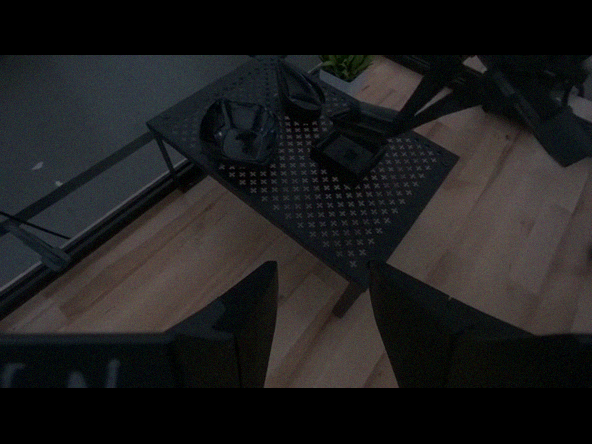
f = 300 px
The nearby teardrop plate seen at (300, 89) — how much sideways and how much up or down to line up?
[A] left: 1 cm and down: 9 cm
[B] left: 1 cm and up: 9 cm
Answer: B
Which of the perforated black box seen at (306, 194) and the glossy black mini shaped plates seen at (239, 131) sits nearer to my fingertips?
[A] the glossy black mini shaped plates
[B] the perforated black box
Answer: B
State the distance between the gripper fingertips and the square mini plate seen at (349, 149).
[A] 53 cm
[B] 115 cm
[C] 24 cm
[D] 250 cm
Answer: C
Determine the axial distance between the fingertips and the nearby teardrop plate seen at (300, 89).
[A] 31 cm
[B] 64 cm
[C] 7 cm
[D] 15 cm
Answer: A
